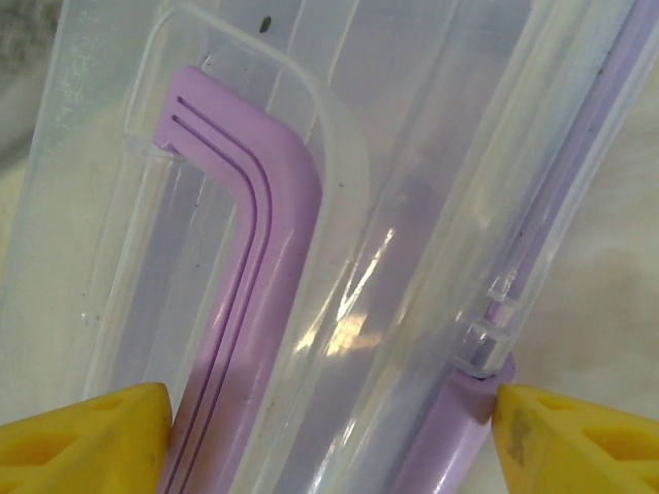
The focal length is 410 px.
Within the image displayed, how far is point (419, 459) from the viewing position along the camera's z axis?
0.092 meters

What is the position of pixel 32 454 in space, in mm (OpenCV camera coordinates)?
(-52, 36, 70)

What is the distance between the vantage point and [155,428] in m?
0.085

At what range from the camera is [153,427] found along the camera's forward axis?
0.084 m

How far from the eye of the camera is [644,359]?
0.457 ft

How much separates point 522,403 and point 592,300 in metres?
0.091

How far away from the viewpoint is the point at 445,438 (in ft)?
0.298

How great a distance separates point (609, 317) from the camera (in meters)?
0.145

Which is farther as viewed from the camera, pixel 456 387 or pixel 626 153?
pixel 626 153

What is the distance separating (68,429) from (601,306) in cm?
16.5

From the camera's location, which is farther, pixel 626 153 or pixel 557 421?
pixel 626 153

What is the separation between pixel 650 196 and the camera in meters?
0.141

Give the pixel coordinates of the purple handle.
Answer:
(242, 268)

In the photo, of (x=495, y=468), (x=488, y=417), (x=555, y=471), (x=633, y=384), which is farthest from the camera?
(x=495, y=468)

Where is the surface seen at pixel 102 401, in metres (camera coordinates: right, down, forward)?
(-0.045, 0.031, 0.080)

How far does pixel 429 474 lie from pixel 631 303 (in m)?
0.103

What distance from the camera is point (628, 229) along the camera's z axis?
14.4 centimetres

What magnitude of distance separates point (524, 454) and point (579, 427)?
0.015m
